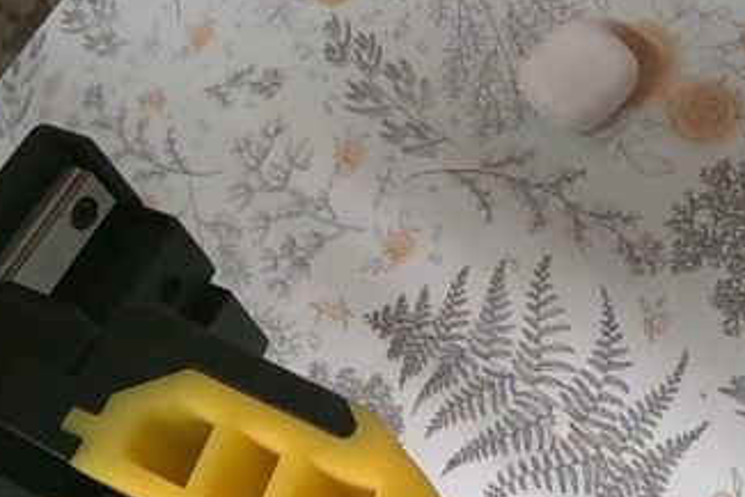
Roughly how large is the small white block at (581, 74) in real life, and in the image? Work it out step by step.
Real size: about 4.4 cm
Edge pixels: (541, 115), (617, 38)
Apparent size = sqrt((617 - 541)^2 + (115 - 38)^2) = 108 px
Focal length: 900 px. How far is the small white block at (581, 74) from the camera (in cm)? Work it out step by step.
Distance = focal length * real size / apparent size = 900 * 4.4 / 108 = 36.7 cm
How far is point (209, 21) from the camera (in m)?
0.51
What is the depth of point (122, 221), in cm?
17.6
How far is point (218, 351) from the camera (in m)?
0.12
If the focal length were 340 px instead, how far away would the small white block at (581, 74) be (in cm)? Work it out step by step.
Distance = focal length * real size / apparent size = 340 * 4.4 / 108 = 13.9 cm
